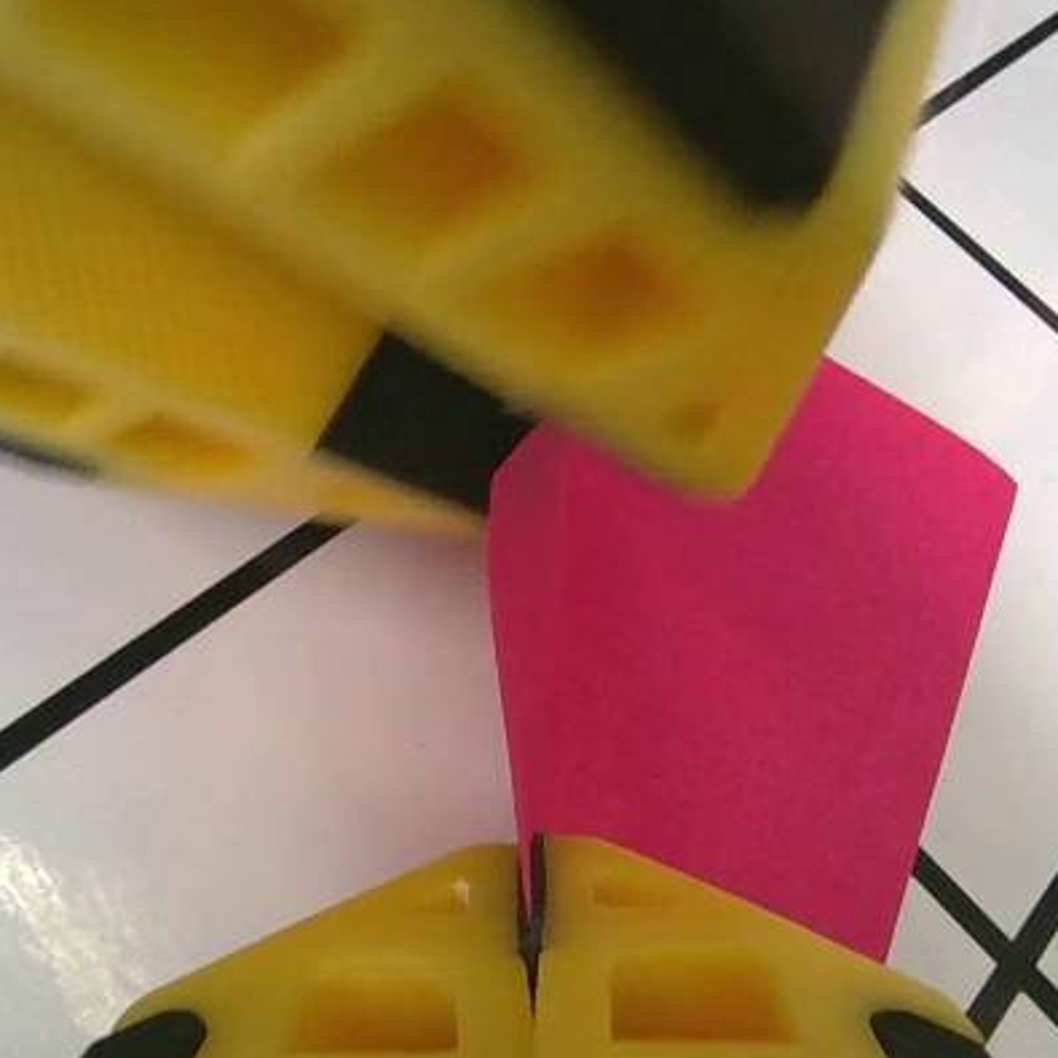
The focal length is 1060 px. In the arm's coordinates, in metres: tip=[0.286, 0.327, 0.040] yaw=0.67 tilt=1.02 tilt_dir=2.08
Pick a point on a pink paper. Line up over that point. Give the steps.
Pink paper: at (735, 676)
Going straight down, the gripper lands at: (468, 955)
Offset right in the image ~ 0.035 m
Offset up in the image ~ 0.034 m
Image right, in the arm's axes = (cos(yaw), sin(yaw)) = (cos(0.67), sin(0.67)) = (0.784, 0.621)
Image up, in the arm's axes = (-sin(yaw), cos(yaw)) = (-0.621, 0.784)
Move = offset right * image right + offset up * image up = 0.035 * (0.784, 0.621) + 0.034 * (-0.621, 0.784) = (0.006, 0.048) m
Goal = tip + move = (0.286, 0.327) + (0.006, 0.048) = (0.292, 0.375) m
Distance to move = sqrt(0.006**2 + 0.048**2) = 0.048 m
Lined up before moving (within 0.02 m)? 0.048 >= 0.02, so no
